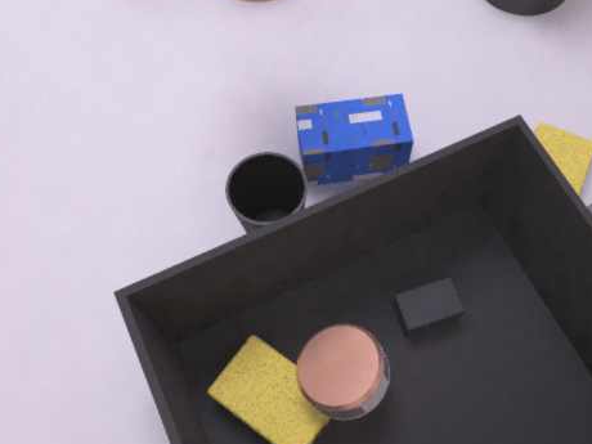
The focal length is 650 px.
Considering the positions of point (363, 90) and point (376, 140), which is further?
point (363, 90)

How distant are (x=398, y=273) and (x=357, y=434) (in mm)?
179

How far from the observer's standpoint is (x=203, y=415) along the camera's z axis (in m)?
0.66

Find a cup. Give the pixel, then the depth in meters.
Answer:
(265, 189), 0.720 meters

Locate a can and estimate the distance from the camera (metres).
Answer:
[342,372], 0.589 metres

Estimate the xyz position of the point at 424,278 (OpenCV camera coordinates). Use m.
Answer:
(0.142, 0.063, 0.713)

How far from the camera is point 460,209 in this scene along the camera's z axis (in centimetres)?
73.5

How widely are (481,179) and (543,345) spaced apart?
18.9 cm

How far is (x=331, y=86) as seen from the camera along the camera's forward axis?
830 mm

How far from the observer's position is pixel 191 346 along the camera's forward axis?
27.31 inches

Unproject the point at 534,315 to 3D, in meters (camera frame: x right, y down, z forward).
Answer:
(0.260, 0.103, 0.689)

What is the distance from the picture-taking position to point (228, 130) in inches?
31.84

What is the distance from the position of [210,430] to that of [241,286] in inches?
5.97

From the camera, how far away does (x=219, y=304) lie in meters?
0.66

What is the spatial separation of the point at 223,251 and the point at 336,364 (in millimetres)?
151

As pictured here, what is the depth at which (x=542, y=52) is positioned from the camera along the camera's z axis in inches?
33.07

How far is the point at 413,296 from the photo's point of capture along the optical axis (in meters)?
0.67

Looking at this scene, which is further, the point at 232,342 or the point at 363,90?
the point at 363,90
